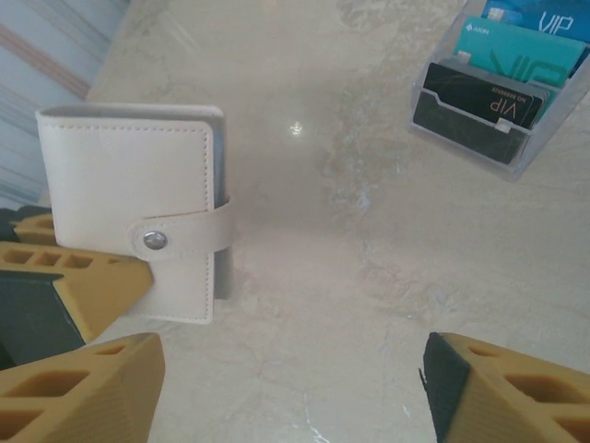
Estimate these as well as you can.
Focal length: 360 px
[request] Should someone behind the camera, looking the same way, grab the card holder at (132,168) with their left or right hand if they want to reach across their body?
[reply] right
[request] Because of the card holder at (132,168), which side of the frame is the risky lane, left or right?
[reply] left
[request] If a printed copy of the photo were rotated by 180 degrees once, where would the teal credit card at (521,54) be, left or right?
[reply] left
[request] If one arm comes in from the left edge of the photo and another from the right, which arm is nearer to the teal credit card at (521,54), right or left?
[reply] right
